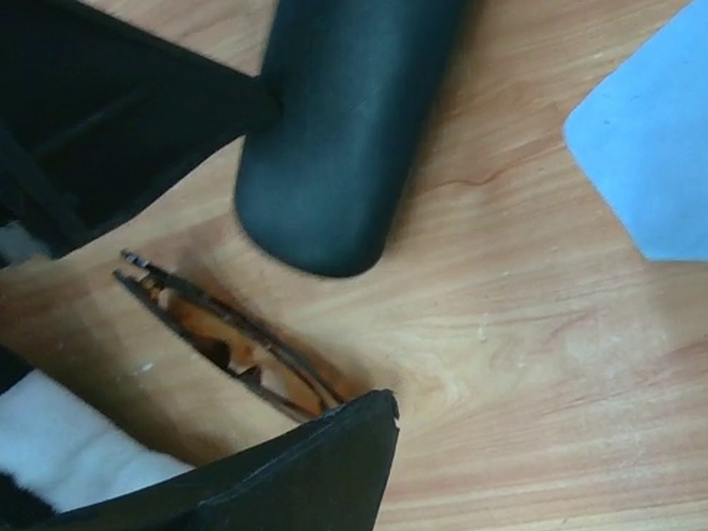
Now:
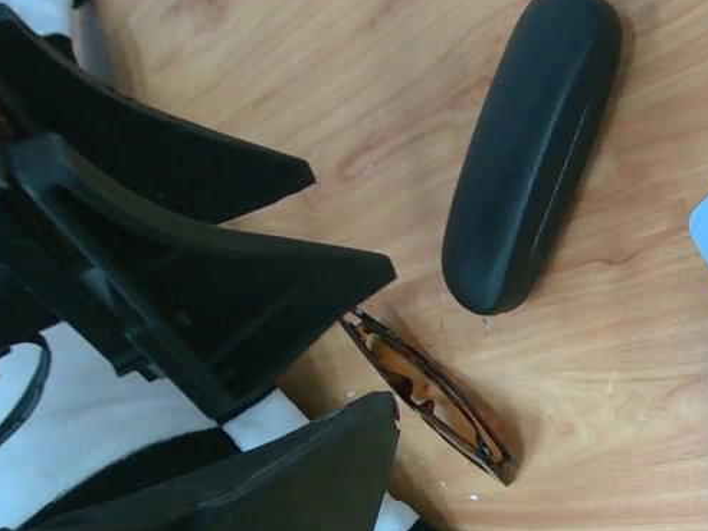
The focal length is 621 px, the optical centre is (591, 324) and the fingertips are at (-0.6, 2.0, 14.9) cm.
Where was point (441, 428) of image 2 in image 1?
[273, 399]
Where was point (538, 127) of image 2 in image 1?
[380, 2]
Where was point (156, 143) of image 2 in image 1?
out of view
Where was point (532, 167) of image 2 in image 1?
[377, 60]
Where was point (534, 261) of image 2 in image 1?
[386, 201]
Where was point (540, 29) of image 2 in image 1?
out of view
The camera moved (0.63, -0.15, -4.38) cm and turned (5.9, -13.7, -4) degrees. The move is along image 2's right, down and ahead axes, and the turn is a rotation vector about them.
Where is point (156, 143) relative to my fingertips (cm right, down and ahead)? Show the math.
Same point in image 1: out of view, so can't triangulate
Depth by eye: about 25.4 cm
Right of the camera: about -18.1 cm
Down from the camera: about -7.5 cm
Offset = (right, down, depth) - fingertips = (-18.1, -7.5, 25.4) - (-0.6, 2.0, 14.9) = (-17.5, -9.5, 10.5) cm
Would closing now pinch that exact spot? no
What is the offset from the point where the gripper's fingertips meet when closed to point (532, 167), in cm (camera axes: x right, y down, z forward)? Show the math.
Same point in image 1: (377, 60)
Lens distortion: small
Without the rotation = (377, 60) rotated by (-5.9, 13.7, 4) degrees = (553, 135)
Shift in y = 135 - 167 = -32 px
Pixels from centre = 135 - 324 = -189 px
Depth = (focal length * move down - pixels from centre * move ahead) / shift = (621 * (-0.15) - (-189) * (-4.38)) / (-32) = (-93.15 - 827.82) / (-32) = -920.97 / (-32) = 28.8 cm
Right of the camera = (x - centre x) * depth / focal length = (532 - 591) * 28.8 / 621 = -2.7 cm
Down from the camera = (y - centre y) * depth / focal length = (167 - 324) * 28.8 / 621 = -7.3 cm
Offset = (right, down, depth) - fingertips = (-2.7, -7.3, 28.8) - (-0.6, 2.0, 14.9) = (-2.1, -9.3, 13.9) cm
Would closing now pinch that exact spot? no
